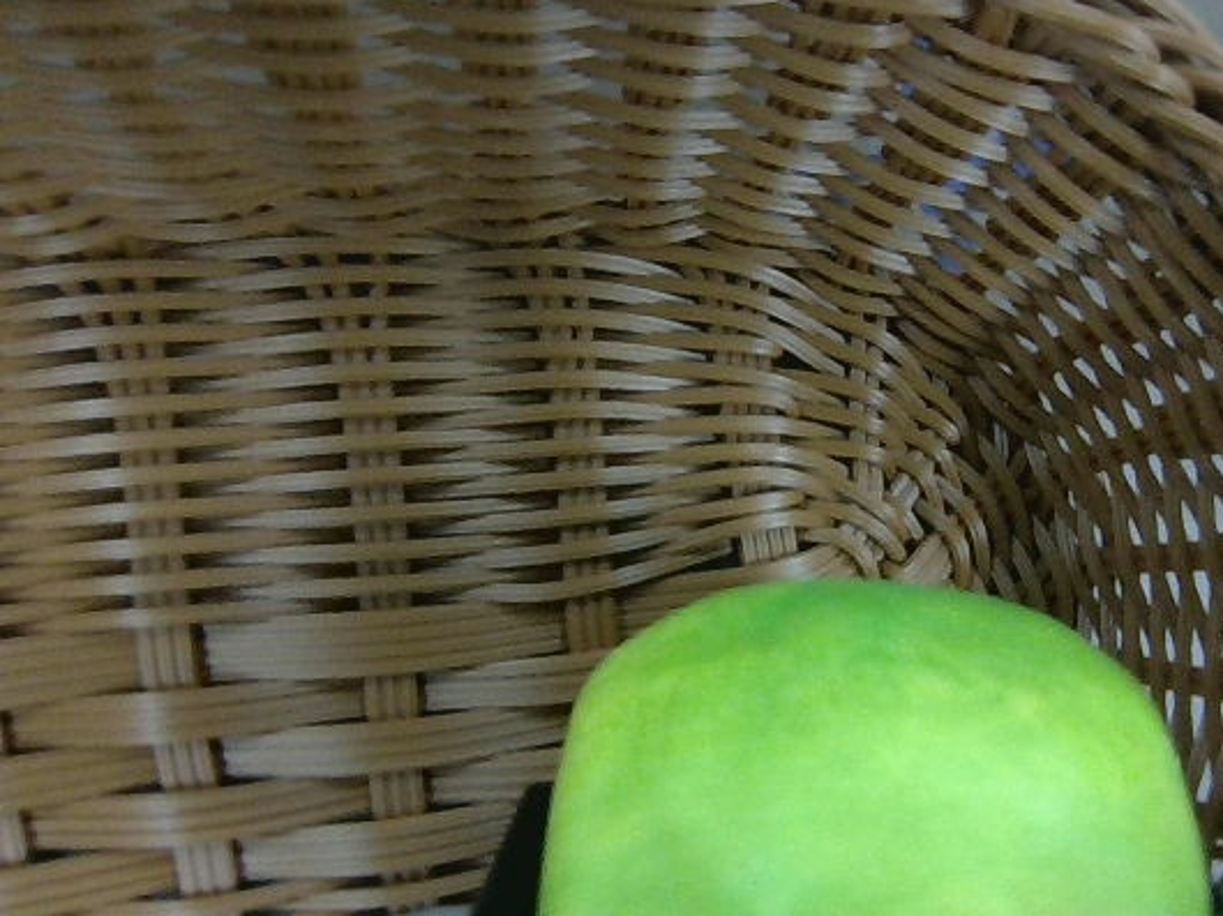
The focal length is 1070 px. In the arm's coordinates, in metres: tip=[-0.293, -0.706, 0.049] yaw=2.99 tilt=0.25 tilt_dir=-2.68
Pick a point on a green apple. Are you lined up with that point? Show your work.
Green apple: pixel (827, 783)
Going straight down, the gripper lands at: (770, 761)
Error right in the image ~ -0.012 m, after correcting for the viewing angle (in raw pixels, the point is right of the landing spot)
Error up in the image ~ 0.020 m, after correcting for the viewing angle (in raw pixels, the point is below the landing spot)
Image right, in the arm's axes = (cos(yaw), sin(yaw)) = (cos(2.99), sin(2.99)) = (-0.989, 0.151)
Image up, in the arm's axes = (-sin(yaw), cos(yaw)) = (-0.151, -0.989)
Move = error right * image right + error up * image up = -0.012 * (-0.989, 0.151) + 0.020 * (-0.151, -0.989) = (0.009, -0.022) m
New position = tip + move = (-0.293, -0.706) + (0.009, -0.022) = (-0.284, -0.728) m
Distance to move = sqrt(0.009**2 + (-0.022)**2) = 0.024 m
Lined up (within 0.02 m)? 0.024 >= 0.02, so no
